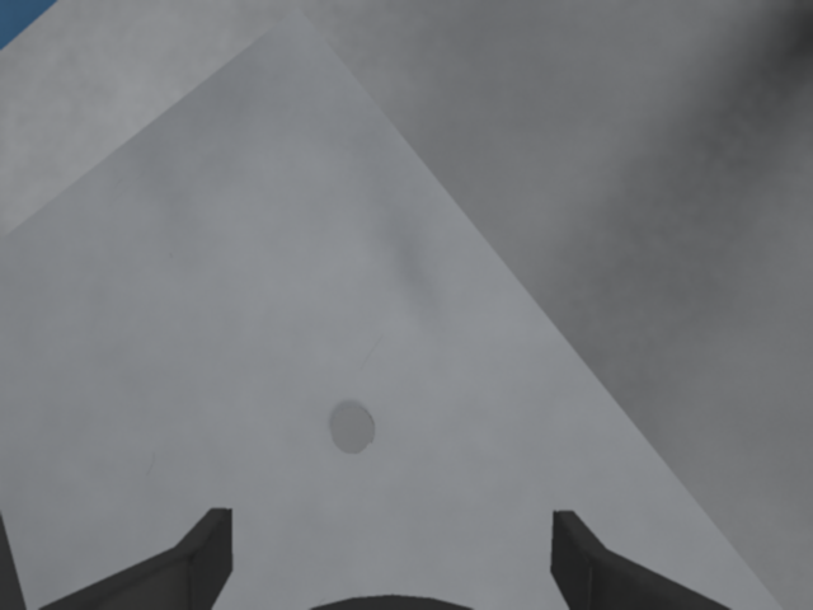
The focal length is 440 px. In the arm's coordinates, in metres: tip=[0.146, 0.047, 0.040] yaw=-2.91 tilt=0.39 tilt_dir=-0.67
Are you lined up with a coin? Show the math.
Coin: at (352, 430)
Where the gripper would land: (429, 499)
Offset right in the image ≈ -0.040 m
Offset up in the image ≈ 0.031 m
Image right, in the arm's axes = (cos(yaw), sin(yaw)) = (cos(-2.91), sin(-2.91)) = (-0.973, -0.230)
Image up, in the arm's axes = (-sin(yaw), cos(yaw)) = (0.230, -0.973)
Move = offset right × image right + offset up × image up = -0.040 × (-0.973, -0.230) + 0.031 × (0.230, -0.973) = (0.046, -0.021) m
New position = tip + move = (0.146, 0.047) + (0.046, -0.021) = (0.192, 0.026) m
Length of the move = √(0.046² + (-0.021)²) = 0.051 m
Lined up (within 0.02 m)? 0.051 ≥ 0.02, so no
